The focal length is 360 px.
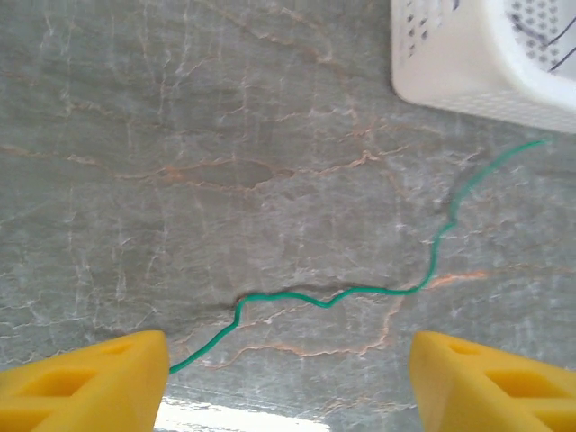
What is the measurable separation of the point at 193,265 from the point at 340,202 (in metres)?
0.097

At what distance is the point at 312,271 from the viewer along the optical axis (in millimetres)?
214

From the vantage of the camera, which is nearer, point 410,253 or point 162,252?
point 162,252

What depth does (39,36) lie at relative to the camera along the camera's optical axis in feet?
0.550

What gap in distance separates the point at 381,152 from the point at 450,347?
176 mm

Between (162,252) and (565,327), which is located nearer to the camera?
(162,252)

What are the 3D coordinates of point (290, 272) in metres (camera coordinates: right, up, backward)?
(0.004, -0.033, -0.209)

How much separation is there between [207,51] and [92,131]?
76 mm

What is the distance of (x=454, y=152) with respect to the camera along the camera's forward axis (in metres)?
0.263

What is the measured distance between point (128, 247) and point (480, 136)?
0.263 m

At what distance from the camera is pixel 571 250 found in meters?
0.308

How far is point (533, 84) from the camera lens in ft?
0.456

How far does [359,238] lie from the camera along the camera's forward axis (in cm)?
22.8

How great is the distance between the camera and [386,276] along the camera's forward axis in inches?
9.21

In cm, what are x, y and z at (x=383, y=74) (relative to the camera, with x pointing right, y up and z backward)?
(6.9, 9.8, -24.2)

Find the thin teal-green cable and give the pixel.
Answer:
(354, 290)

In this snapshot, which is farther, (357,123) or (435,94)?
(357,123)

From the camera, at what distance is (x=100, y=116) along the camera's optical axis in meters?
0.176
